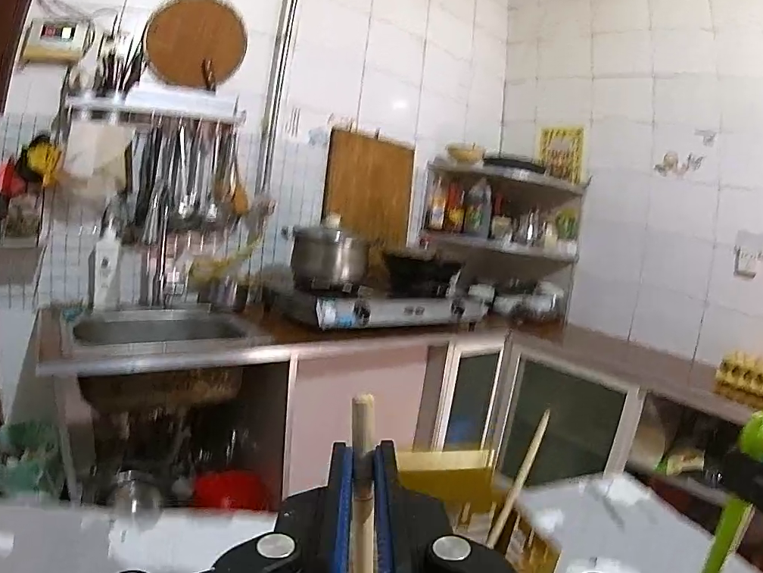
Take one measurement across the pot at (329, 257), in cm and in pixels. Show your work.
Real size ≈ 23.4 cm
Opposite edges: (292, 254), (368, 260)
Apparent size = √((368 - 292)² + (260 - 254)²) = 76 px
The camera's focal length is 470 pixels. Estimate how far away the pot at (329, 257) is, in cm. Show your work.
Distance = focal length · real size / apparent size = 470 · 23.4 / 76 = 144.7 cm
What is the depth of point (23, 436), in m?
1.130
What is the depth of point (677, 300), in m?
1.645
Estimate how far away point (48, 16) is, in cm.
92.9
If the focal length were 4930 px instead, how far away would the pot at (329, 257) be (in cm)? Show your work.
Distance = focal length · real size / apparent size = 4930 · 23.4 / 76 = 1517.9 cm
